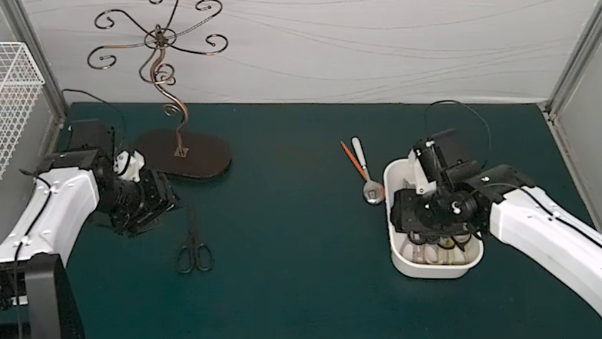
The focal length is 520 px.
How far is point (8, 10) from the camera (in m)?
1.025
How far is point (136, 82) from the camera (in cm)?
82.4
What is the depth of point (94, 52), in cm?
86.5
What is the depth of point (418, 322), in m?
0.925
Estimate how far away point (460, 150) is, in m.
0.696
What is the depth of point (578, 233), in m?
0.542
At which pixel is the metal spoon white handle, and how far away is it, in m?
(374, 191), 1.081 m
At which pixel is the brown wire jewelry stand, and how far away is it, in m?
(198, 157), 1.144 m
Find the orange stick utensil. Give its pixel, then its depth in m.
(350, 154), 1.152 m
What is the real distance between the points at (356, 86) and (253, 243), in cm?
46.7
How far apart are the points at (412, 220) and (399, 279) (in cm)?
21.4
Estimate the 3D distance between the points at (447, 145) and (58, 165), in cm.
50.4
